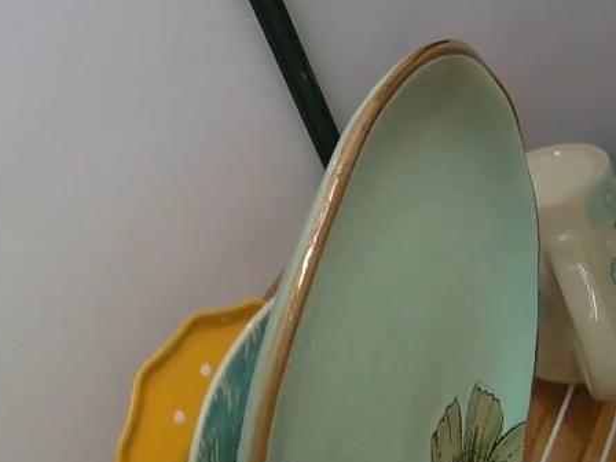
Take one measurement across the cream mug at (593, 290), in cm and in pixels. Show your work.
Actual size ≈ 15.3 cm
Edge pixels: (588, 145), (598, 399)
Apparent size = sqrt((598 - 588)^2 + (399 - 145)^2) = 254 px
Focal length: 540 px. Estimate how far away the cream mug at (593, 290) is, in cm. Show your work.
Depth = focal length * actual size / apparent size = 540 * 15.3 / 254 = 32.5 cm
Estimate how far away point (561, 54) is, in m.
0.567
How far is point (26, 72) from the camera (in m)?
0.496
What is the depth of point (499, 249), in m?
0.195
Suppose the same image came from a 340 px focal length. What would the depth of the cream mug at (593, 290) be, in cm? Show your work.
Depth = focal length * actual size / apparent size = 340 * 15.3 / 254 = 20.5 cm
